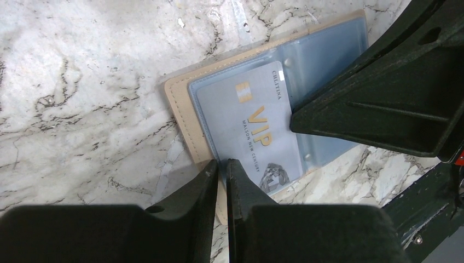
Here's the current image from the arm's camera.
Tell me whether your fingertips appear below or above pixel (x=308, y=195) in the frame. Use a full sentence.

In the frame, the fingertips are above pixel (x=308, y=195).

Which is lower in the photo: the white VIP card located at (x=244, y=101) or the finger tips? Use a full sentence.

In the photo, the finger tips appear lower than the white VIP card located at (x=244, y=101).

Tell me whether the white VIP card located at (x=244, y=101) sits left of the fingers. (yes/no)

No.

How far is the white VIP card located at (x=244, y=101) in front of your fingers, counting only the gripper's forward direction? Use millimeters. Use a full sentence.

The axial distance from the jaws to the white VIP card located at (x=244, y=101) is 26 millimeters.

